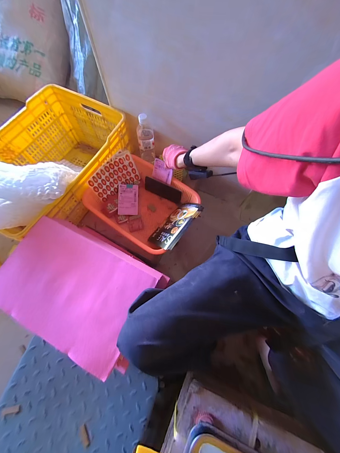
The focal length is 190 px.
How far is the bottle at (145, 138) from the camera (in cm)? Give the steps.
Endpoints: (142, 113), (149, 162)
Physical size ≈ 19.6 cm
Size in pixels = √((149 - 142)² + (162 - 113)²) = 49 px
Depth = focal length · physical size / size in pixels = 190 · 19.6 / 49 = 76.0 cm
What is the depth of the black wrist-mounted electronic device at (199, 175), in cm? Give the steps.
Endpoints: (188, 175), (212, 174)
Physical size ≈ 7.1 cm
Size in pixels = √((212 - 188)² + (175 - 174)²) = 24 px
Depth = focal length · physical size / size in pixels = 190 · 7.1 / 24 = 56.2 cm
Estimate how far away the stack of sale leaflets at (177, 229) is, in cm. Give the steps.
Endpoints: (192, 203), (157, 247)
Physical size ≈ 20.2 cm
Size in pixels = √((192 - 157)² + (247 - 203)²) = 56 px
Depth = focal length · physical size / size in pixels = 190 · 20.2 / 56 = 68.5 cm
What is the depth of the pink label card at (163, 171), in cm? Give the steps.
Endpoints: (163, 161), (159, 181)
Physical size ≈ 7.7 cm
Size in pixels = √((163 - 159)² + (181 - 161)²) = 20 px
Depth = focal length · physical size / size in pixels = 190 · 7.7 / 20 = 73.2 cm
